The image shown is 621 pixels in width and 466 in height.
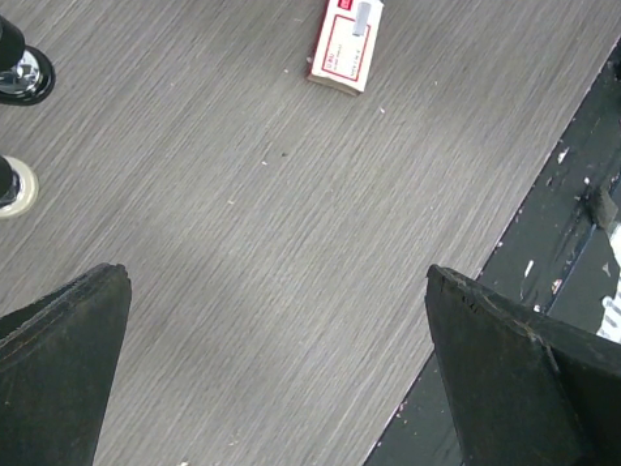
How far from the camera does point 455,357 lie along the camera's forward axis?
0.417 feet

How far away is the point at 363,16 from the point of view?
35.2 cm

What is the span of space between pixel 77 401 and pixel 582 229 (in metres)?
0.399

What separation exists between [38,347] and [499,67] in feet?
1.281

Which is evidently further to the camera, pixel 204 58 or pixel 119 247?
pixel 204 58

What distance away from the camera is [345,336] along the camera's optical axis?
34.9 cm

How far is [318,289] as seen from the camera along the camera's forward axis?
34.5cm

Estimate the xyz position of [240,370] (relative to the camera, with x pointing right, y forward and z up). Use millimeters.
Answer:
(-45, 328, -87)

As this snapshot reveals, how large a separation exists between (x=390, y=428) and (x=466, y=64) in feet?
0.885

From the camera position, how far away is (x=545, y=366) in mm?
86

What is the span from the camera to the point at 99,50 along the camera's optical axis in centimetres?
31.4

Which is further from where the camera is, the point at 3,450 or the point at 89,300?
the point at 89,300

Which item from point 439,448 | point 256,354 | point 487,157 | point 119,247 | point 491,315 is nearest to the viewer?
point 491,315

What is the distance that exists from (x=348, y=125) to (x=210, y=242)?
125 mm

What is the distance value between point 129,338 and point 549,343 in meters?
0.272

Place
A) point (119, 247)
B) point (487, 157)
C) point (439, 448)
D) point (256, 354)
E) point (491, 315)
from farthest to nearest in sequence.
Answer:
point (487, 157)
point (439, 448)
point (256, 354)
point (119, 247)
point (491, 315)

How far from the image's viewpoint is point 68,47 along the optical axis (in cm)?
30.9

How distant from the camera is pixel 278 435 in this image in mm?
333

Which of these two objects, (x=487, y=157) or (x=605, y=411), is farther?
(x=487, y=157)

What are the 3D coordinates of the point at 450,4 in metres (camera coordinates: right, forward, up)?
(0.107, 0.387, 0.174)

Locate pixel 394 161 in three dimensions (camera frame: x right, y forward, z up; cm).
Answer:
(5.9, 36.6, 5.1)

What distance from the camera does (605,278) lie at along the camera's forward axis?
1.344ft

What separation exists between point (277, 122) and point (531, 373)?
0.278 metres
